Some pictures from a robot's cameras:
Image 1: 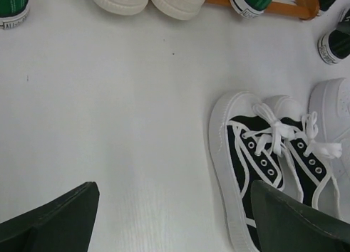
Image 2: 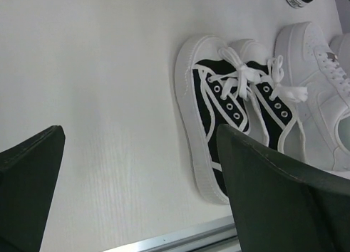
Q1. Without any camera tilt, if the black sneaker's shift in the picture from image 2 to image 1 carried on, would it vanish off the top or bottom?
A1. bottom

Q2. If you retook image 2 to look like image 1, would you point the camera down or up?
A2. up

